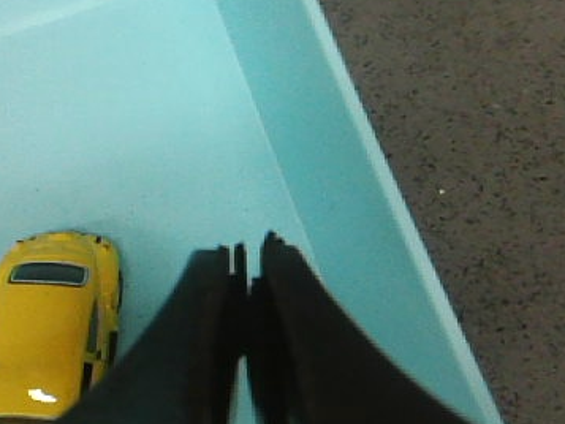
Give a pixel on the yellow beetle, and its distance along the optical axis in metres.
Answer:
(43,347), 0.262 metres

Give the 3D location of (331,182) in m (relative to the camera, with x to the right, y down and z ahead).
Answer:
(0.017, -0.010, 0.267)

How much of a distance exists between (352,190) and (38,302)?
0.372ft

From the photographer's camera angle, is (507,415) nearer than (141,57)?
Yes

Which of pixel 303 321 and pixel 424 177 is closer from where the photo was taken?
pixel 303 321

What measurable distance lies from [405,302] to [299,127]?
7.8 cm

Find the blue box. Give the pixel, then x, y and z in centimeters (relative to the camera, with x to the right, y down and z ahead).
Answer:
(18,90), at (-11.3, -5.1, 32.3)

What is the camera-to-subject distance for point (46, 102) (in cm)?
32.3

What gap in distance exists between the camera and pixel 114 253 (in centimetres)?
29.6

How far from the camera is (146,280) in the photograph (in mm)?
310

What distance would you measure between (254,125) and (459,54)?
0.326 feet

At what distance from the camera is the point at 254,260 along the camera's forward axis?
316mm

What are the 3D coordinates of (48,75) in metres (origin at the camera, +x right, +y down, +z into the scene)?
(-0.101, -0.058, 0.325)

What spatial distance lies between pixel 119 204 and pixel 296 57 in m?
0.10

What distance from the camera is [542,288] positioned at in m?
0.32

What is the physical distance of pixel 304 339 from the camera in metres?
0.09

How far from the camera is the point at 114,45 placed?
1.087ft

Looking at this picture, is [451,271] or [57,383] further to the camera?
[451,271]

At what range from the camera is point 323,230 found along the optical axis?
29.5 centimetres
